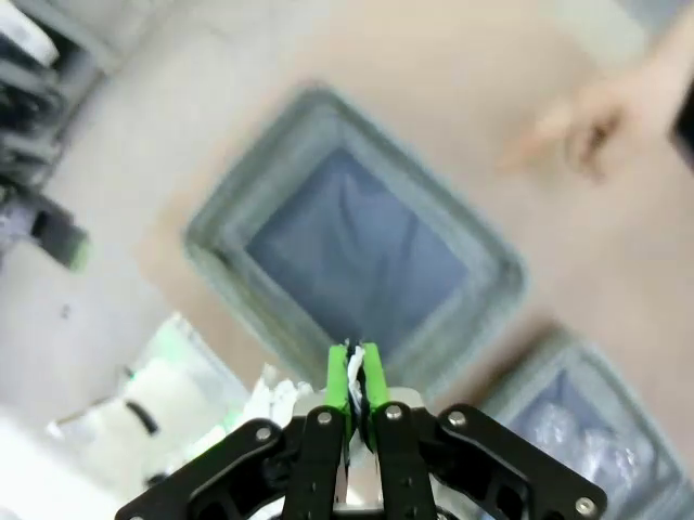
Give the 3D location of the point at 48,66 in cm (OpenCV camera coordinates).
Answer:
(-134.4, -92.0, 126.0)

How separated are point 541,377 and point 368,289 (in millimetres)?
203

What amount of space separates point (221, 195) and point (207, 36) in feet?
4.655

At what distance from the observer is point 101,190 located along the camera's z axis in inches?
58.87

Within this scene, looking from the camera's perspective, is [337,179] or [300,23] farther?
[300,23]

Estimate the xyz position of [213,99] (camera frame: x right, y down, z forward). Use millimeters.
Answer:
(-512, -663, 1398)

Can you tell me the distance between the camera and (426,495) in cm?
7.4

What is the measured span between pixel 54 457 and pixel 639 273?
668 millimetres

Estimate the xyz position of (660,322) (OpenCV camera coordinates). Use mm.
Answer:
(395, 67, 378)

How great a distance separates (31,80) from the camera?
1.163 metres

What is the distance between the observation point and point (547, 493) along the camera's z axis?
0.068m

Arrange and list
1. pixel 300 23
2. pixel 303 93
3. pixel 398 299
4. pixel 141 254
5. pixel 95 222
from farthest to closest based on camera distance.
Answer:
pixel 95 222 → pixel 300 23 → pixel 141 254 → pixel 398 299 → pixel 303 93

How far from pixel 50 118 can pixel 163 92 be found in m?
0.610

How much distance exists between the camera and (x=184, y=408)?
20.59 inches

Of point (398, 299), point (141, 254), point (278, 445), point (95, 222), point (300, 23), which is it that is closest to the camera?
point (278, 445)

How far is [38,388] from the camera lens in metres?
1.555

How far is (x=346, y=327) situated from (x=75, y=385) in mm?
1723

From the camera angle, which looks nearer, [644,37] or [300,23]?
[644,37]

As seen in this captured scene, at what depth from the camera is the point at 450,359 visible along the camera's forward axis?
1.215ft

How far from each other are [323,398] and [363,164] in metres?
0.347

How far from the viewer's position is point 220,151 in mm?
462

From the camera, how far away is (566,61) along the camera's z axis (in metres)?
0.394

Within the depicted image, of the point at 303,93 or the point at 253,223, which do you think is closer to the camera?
the point at 303,93
